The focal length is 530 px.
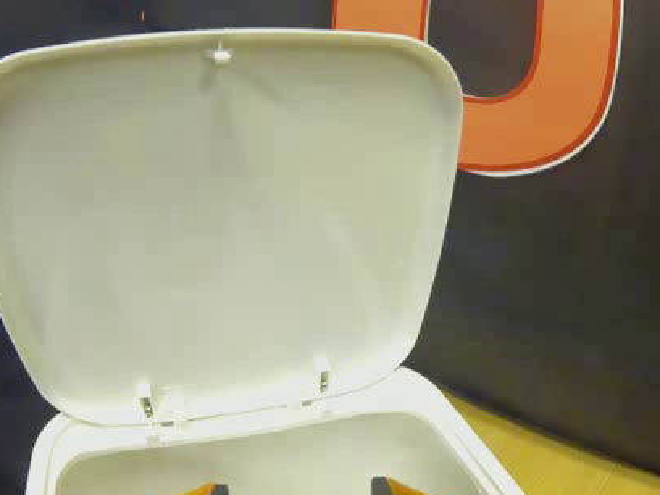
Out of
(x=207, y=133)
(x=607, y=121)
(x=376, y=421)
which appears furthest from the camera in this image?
(x=607, y=121)

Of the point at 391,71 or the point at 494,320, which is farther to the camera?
the point at 494,320

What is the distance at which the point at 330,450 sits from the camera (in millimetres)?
290

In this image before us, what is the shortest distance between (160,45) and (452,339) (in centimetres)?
48.7

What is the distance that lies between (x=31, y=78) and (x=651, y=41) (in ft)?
1.377

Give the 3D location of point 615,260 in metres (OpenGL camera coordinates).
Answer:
(0.248, -0.011, -0.404)

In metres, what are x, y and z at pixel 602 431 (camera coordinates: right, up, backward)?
(0.295, -0.220, -0.471)

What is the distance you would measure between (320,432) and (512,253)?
0.290 metres

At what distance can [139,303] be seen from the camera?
0.212 metres

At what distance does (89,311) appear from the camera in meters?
0.205

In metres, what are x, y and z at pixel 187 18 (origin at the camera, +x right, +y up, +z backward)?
(-0.196, 0.369, -0.651)

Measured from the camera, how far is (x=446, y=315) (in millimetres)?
558

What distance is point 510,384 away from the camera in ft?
1.731

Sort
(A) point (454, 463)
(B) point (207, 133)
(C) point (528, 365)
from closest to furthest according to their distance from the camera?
(B) point (207, 133) < (A) point (454, 463) < (C) point (528, 365)

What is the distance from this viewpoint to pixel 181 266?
0.689 feet

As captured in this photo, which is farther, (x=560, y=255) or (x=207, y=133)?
(x=560, y=255)

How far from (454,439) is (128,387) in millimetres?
167

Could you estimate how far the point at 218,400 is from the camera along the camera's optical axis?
258mm

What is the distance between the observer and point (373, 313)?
26.0cm

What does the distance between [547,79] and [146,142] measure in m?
0.366

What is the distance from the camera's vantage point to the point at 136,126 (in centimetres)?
17.1

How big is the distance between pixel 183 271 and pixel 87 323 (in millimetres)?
51

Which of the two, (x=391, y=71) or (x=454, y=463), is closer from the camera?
(x=391, y=71)
